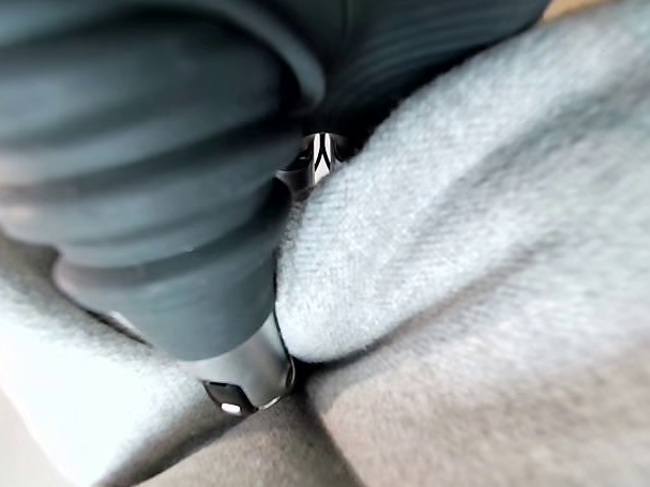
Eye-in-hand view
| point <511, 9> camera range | 4.8 centimeters. |
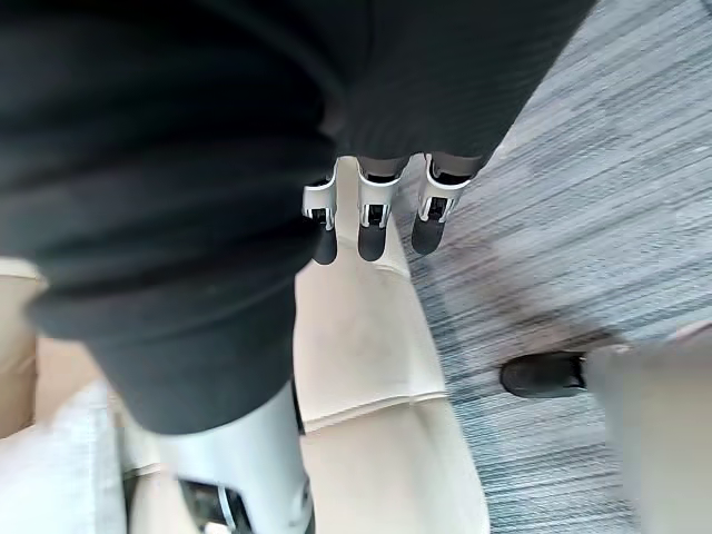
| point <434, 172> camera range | 12.9 centimeters. |
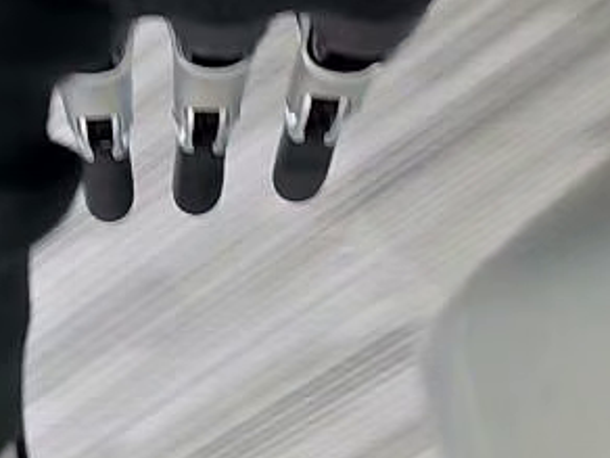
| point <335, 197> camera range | 63.8 centimeters. |
